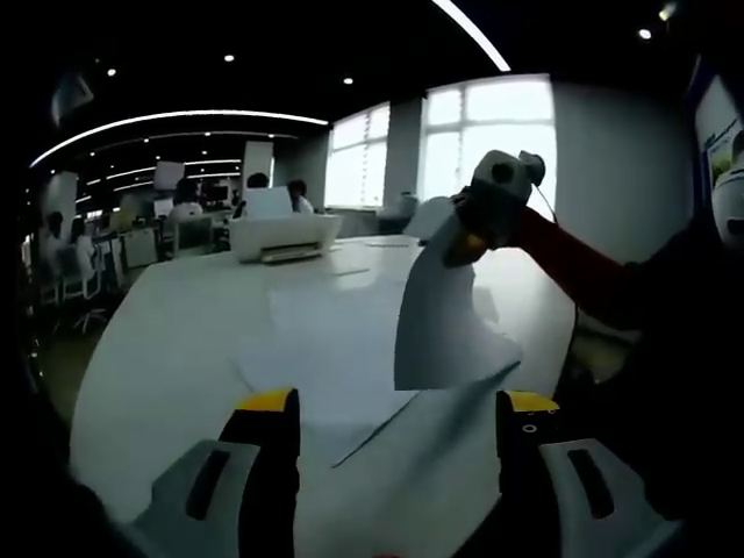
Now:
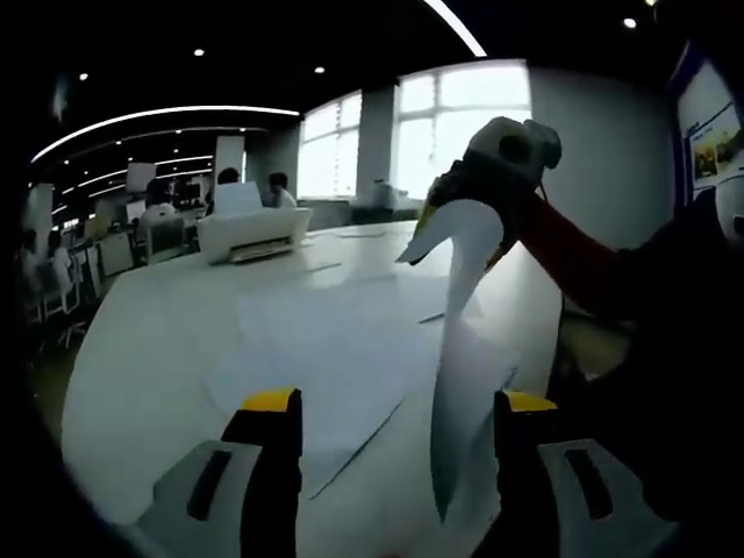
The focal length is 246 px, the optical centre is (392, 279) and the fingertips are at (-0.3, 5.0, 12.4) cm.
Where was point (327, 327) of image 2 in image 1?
[355, 323]
